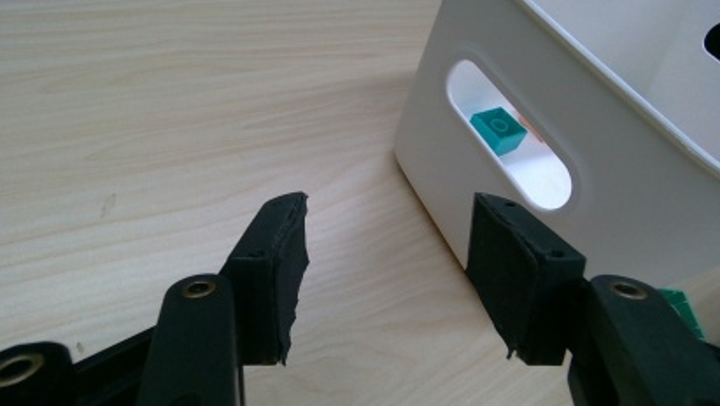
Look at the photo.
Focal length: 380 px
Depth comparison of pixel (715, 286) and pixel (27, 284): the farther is pixel (715, 286).
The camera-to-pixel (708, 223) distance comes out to 118 mm.
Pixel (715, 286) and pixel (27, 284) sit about 448 mm from each other.
